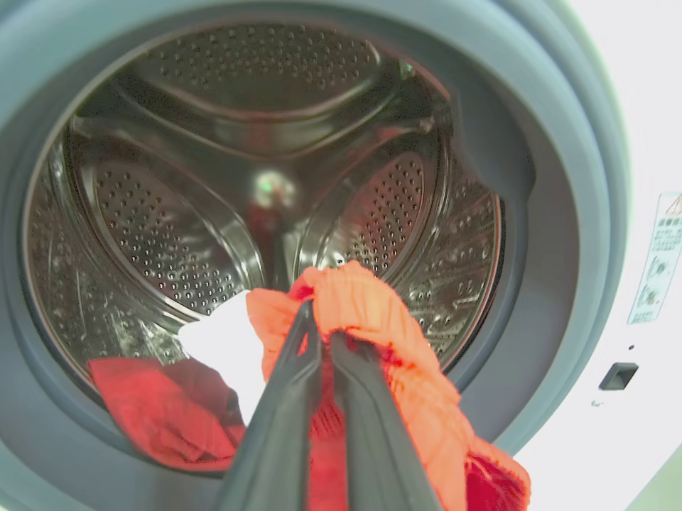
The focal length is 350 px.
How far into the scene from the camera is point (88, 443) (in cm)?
19.8

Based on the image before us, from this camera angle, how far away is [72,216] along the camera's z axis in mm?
308

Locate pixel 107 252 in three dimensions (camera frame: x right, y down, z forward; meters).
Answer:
(-0.233, -0.003, 0.342)

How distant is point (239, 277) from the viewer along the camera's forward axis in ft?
1.404

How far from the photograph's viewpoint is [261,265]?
0.437 metres

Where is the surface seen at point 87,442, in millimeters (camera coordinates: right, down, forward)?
(-148, 109, 198)

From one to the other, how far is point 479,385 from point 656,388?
0.097 m

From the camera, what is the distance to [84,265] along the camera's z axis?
31.5cm

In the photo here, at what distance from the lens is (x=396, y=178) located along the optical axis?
0.429 metres

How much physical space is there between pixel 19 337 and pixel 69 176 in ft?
0.631

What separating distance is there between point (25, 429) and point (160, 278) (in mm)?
232

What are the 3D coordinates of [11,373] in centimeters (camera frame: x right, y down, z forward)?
(-15.9, 5.7, 16.0)

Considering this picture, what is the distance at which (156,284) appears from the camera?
37.9 centimetres

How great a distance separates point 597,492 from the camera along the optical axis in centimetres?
22.0

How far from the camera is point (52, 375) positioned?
0.196m
